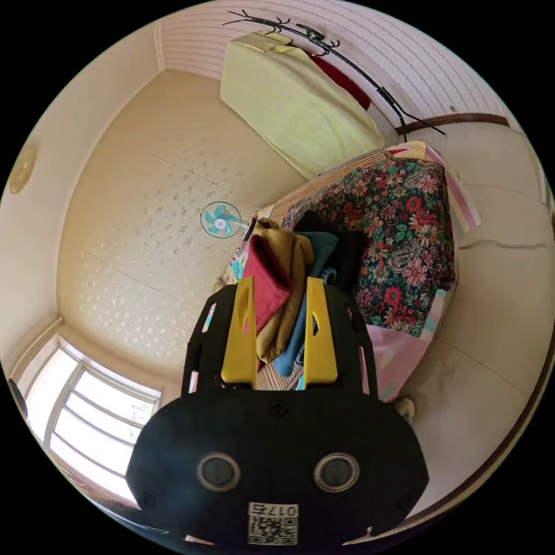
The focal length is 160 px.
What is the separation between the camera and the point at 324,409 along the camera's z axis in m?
0.043
